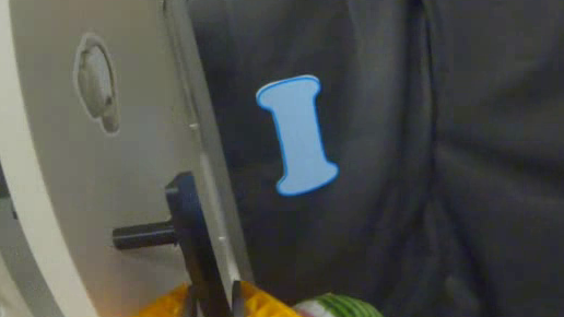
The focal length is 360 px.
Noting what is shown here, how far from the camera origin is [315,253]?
0.748 meters

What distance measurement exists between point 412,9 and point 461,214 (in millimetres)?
567

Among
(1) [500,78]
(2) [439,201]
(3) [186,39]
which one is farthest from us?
(2) [439,201]

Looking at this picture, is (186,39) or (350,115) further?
(350,115)

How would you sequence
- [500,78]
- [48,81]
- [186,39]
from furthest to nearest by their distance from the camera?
1. [500,78]
2. [186,39]
3. [48,81]

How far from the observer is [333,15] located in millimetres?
718

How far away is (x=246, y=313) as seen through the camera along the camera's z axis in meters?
0.113

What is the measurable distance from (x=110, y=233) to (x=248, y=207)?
58.4 cm

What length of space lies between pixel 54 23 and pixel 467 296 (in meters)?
0.988

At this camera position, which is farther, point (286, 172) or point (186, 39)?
point (286, 172)

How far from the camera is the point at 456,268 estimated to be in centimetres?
78.4

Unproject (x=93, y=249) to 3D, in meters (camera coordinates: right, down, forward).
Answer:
(-0.061, 0.036, 0.101)

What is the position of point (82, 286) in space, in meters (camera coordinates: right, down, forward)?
(-0.060, 0.047, 0.090)

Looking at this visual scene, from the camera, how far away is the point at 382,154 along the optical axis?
0.758 meters

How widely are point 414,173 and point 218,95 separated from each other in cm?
49.8

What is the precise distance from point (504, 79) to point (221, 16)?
24.43 inches

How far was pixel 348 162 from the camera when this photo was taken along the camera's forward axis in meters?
0.746

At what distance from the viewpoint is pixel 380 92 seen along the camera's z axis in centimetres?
74.7

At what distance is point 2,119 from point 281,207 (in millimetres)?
657

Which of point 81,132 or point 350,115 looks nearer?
point 81,132

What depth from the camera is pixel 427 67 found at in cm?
77.7

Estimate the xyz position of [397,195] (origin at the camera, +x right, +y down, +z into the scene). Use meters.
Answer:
(0.276, 0.099, 0.793)

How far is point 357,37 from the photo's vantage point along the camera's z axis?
73.6 cm
